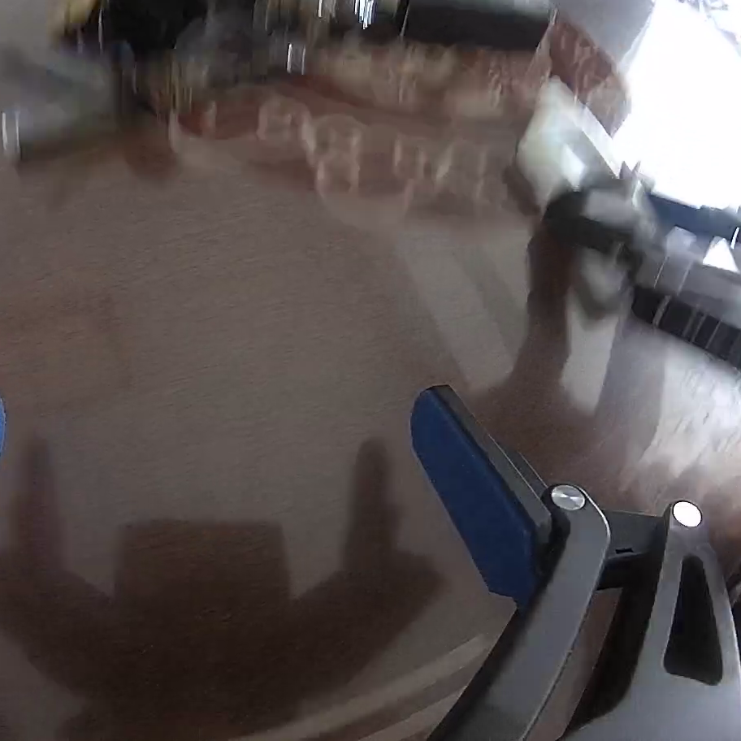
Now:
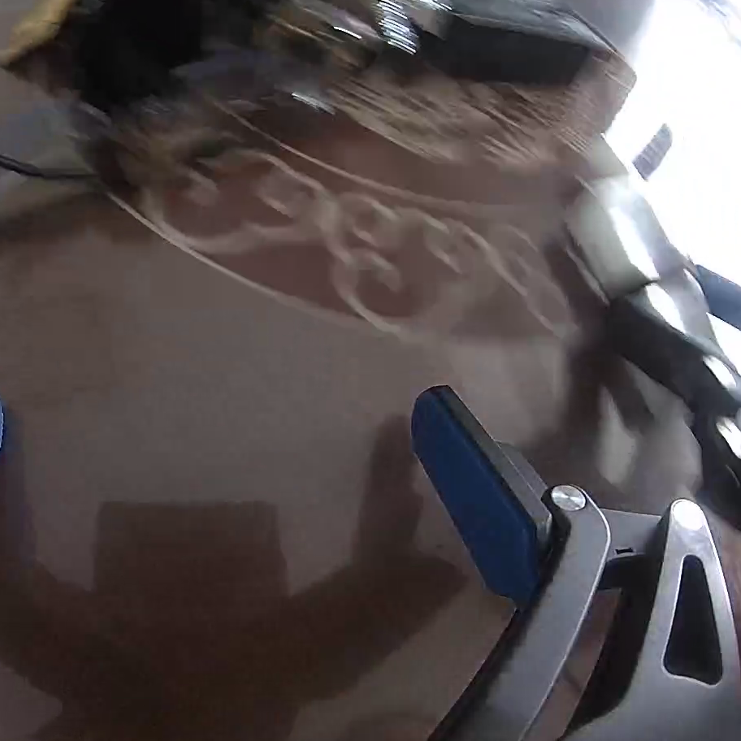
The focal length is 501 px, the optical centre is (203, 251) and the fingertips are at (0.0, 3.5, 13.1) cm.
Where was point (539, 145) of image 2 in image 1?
[493, 91]
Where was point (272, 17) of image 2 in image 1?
[265, 3]
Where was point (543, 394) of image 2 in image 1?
[507, 304]
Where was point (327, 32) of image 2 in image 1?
[310, 12]
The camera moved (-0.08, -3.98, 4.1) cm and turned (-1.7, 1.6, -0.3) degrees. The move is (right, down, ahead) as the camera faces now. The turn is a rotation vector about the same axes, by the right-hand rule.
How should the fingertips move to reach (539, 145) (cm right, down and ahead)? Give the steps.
Same point in image 1: (493, 91)
Lens distortion: too large to triangulate
Depth ≈ 18.0 cm
Right of the camera ≈ 14.7 cm
Down from the camera ≈ -4.7 cm
From the fingertips = (right, down, depth) - fingertips = (14.7, -4.7, 18.0) - (0.0, 3.5, 13.1) = (14.7, -8.2, 4.9) cm
Would the fingertips close on that exact spot? no
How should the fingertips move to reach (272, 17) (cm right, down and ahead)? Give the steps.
Same point in image 1: (265, 3)
Lens distortion: too large to triangulate
Depth ≈ 15.9 cm
Right of the camera ≈ 2.4 cm
Down from the camera ≈ -8.1 cm
From the fingertips = (right, down, depth) - fingertips = (2.4, -8.1, 15.9) - (0.0, 3.5, 13.1) = (2.4, -11.6, 2.8) cm
Would the fingertips close on that exact spot? no
